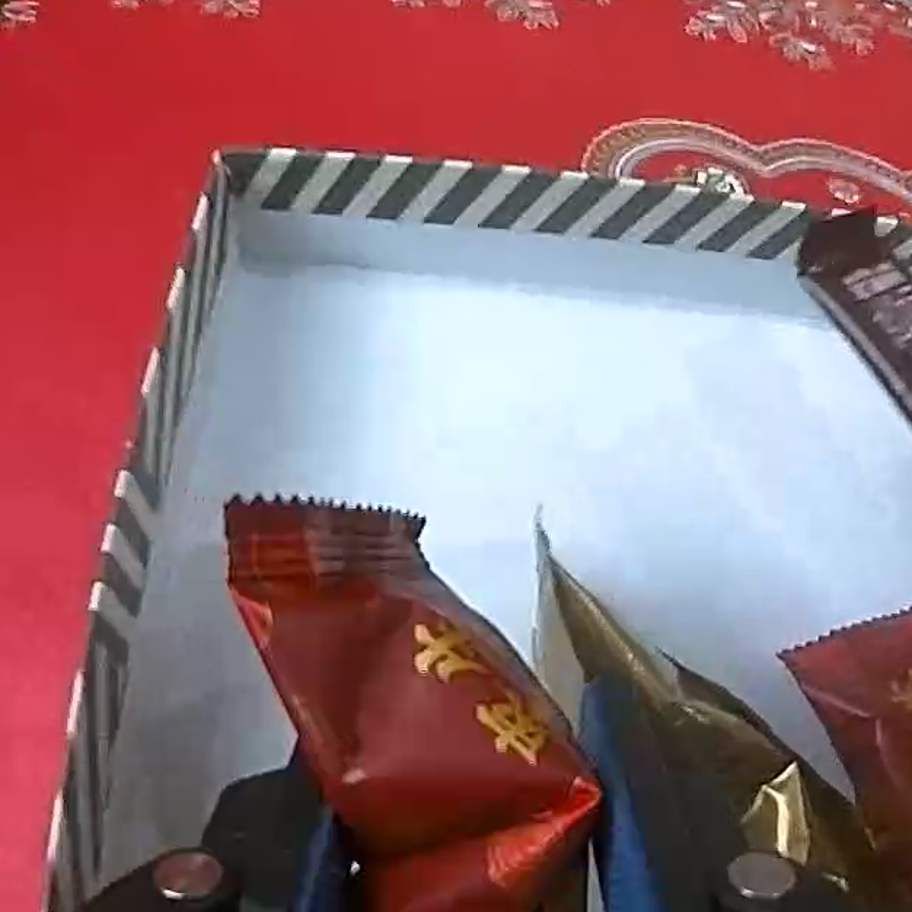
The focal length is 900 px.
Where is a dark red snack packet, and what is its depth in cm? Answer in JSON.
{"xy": [446, 762], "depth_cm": 9.1}
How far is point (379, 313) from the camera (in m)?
0.205
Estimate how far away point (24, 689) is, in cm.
16.1
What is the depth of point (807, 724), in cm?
16.6
